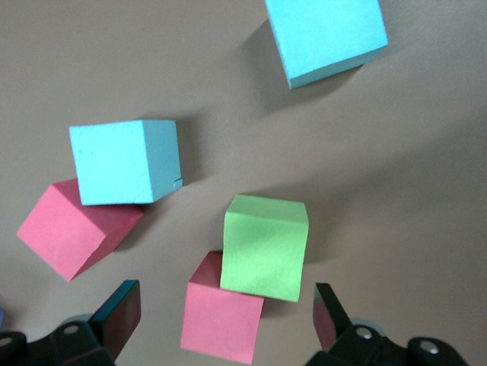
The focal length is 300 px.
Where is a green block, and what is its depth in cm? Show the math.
Location: (266, 229)
Edges: (223, 241), (303, 252)
Span in the image = √((303 − 223)² + (252 − 241)²) = 81 px
True span ≈ 5.7 cm
Depth = focal length × true span ÷ span in the image = 300 × 5.7 ÷ 81 = 21.1 cm
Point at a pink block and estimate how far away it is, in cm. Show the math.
Location: (222, 318)
Edges: (186, 299), (260, 313)
Span in the image = √((260 − 186)² + (313 − 299)²) = 75 px
True span ≈ 5.9 cm
Depth = focal length × true span ÷ span in the image = 300 × 5.9 ÷ 75 = 23.6 cm
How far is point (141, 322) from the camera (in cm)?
31.3
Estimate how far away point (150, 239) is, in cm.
29.1
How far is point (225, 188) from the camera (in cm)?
26.8
